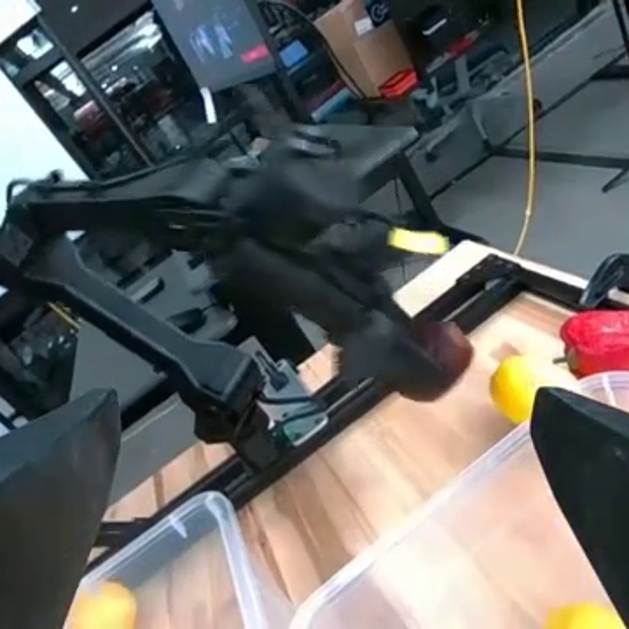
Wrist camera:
Tell me the sideways distance I'd have to cover to line up with the fruit at pixel (453, 352).
Something like 13.0 centimetres to the right.

How far past the fingertips, in the pointing direction, is the fruit at pixel (453, 352)?
Around 34.2 centimetres forward.

